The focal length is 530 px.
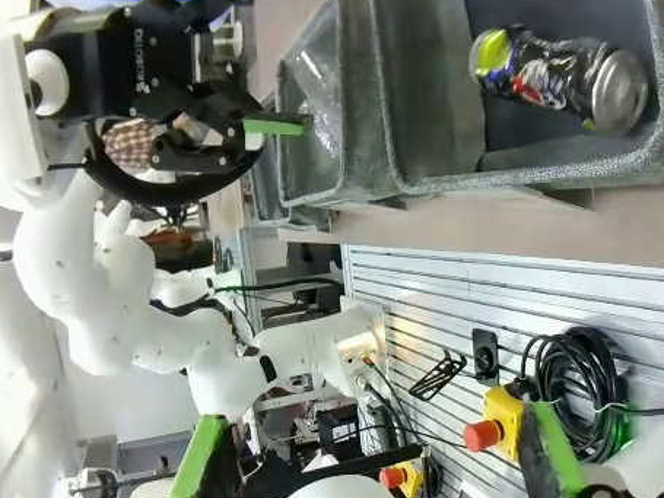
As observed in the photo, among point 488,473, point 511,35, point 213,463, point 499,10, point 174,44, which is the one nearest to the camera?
point 213,463

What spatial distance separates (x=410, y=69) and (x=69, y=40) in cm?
31.1

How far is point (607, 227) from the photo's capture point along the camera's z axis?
1.136ft

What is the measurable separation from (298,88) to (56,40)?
559 millimetres

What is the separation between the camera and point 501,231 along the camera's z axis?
467 mm

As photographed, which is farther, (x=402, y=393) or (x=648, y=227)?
(x=402, y=393)

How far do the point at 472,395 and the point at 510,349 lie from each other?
135 millimetres

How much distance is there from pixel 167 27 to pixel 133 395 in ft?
16.841

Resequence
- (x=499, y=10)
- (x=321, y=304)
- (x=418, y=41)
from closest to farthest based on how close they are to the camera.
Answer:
(x=499, y=10), (x=418, y=41), (x=321, y=304)

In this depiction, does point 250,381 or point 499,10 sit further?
point 250,381

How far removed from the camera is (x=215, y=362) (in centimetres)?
97.7

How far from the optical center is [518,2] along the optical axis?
0.378 meters

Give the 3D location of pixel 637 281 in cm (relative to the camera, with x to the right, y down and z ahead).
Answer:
(30.9, 2.9, 47.2)

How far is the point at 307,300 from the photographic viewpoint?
293.0cm

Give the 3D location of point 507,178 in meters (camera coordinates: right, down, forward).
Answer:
(0.112, -0.046, 0.326)

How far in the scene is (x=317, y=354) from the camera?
3.487 ft

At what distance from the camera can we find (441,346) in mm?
866

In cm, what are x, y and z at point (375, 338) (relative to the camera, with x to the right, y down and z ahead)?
(9.0, 18.3, 107.3)

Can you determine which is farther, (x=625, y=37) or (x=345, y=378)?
(x=345, y=378)

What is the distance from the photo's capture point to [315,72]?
756mm

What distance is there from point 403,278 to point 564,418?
0.455m

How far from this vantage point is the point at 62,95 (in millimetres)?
269

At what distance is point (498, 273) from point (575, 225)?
0.330m
